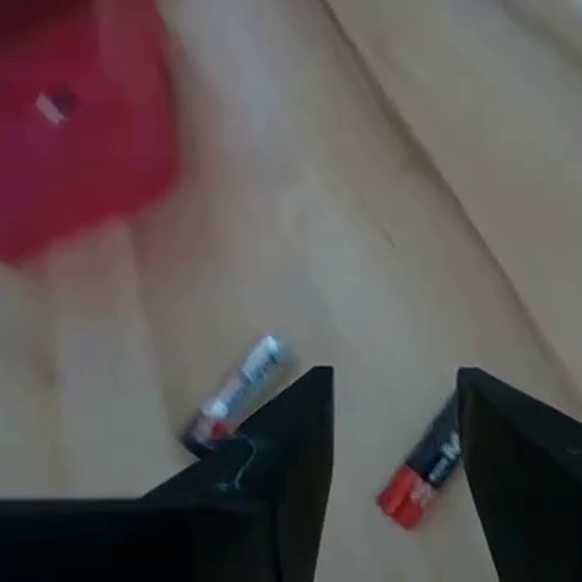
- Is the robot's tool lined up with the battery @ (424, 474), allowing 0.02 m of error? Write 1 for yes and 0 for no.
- 0
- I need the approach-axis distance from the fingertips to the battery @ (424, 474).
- About 3.5 cm
